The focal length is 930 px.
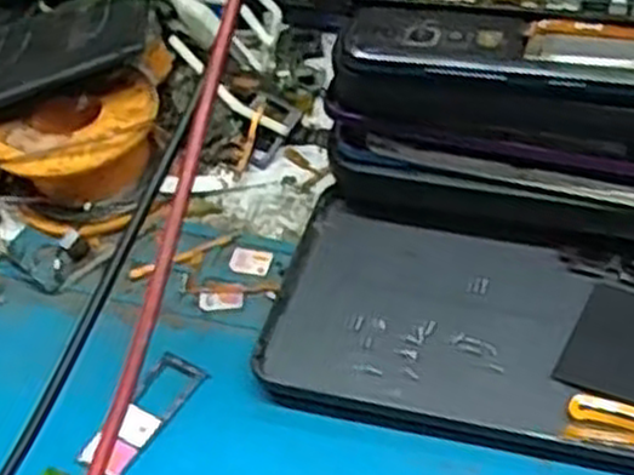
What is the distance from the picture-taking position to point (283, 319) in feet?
0.865

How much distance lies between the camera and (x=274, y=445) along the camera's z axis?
0.814ft

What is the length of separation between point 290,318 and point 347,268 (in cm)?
2.4

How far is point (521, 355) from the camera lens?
248mm

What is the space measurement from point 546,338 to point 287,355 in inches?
2.81

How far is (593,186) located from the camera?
25.0cm

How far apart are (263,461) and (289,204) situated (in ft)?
0.307

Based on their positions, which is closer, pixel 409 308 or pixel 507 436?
pixel 507 436

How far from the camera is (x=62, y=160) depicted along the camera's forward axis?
0.939ft

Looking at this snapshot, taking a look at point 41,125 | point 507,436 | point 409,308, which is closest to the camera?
point 507,436

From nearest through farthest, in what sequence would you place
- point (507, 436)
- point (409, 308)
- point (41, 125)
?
1. point (507, 436)
2. point (409, 308)
3. point (41, 125)

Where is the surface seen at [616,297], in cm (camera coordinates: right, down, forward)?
(8.6, 1.7, 25.7)

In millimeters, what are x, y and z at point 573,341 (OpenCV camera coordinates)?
(71, 29, 249)

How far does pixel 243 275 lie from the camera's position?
0.288 meters

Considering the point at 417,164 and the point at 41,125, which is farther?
the point at 41,125

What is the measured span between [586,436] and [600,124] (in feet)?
0.264

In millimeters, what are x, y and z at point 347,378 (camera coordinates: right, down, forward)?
(8, 38, 250)

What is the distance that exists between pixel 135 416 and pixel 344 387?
0.056 metres

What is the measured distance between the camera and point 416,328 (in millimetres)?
258

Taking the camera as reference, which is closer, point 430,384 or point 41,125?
point 430,384

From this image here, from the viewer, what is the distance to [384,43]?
9.51 inches

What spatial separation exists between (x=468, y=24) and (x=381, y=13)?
24mm

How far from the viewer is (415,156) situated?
266 mm
